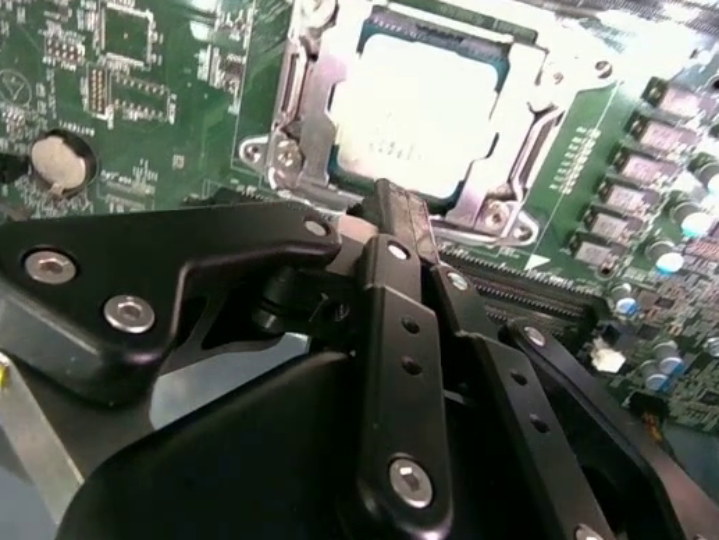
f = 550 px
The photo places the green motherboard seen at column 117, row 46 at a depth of 170 mm.
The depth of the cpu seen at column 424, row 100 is 159 mm.
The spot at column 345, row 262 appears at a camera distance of 119 mm.
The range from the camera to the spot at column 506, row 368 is 98 mm.
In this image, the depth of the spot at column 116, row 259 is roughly 80 mm.
